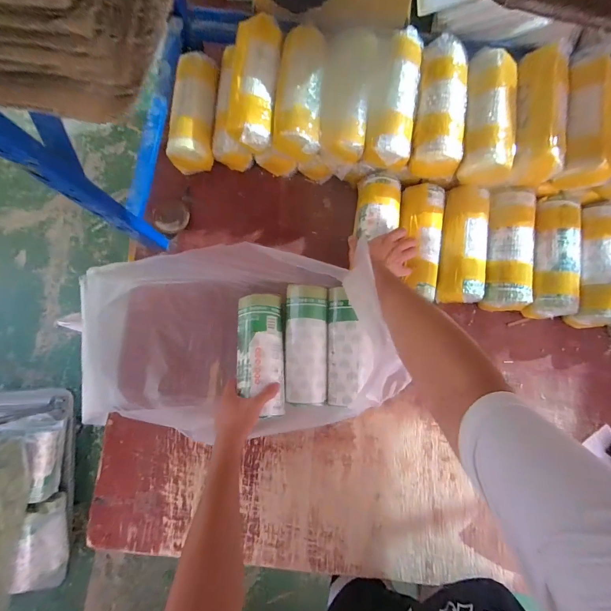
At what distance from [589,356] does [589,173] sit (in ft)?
1.266

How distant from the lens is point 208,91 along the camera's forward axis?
693mm

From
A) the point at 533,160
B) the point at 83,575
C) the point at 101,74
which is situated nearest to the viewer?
the point at 533,160

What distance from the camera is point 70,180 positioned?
45.7cm

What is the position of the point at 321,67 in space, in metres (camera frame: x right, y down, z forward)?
(0.032, -0.483, 0.625)

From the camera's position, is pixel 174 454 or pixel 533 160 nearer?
pixel 533 160

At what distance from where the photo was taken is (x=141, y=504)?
63.1cm

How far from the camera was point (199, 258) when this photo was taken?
590 millimetres

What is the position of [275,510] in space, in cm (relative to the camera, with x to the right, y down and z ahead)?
(-6.3, 43.2, 63.3)

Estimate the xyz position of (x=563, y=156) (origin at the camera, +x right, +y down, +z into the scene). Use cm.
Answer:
(48.8, -28.0, 57.6)

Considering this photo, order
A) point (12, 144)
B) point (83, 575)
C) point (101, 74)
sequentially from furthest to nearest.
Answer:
point (101, 74)
point (83, 575)
point (12, 144)

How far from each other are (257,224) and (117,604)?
5.580 feet

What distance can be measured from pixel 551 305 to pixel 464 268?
194mm

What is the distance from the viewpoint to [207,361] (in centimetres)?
68.6

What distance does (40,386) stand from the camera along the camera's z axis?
4.522ft

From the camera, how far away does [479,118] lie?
1.943 feet

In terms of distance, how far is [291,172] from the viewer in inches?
28.48

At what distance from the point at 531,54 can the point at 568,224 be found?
34.8cm

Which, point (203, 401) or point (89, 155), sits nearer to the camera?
point (203, 401)

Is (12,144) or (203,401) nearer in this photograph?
(12,144)

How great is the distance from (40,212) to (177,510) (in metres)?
1.754

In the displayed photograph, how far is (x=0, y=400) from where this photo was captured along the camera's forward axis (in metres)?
1.293

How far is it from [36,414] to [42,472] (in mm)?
221
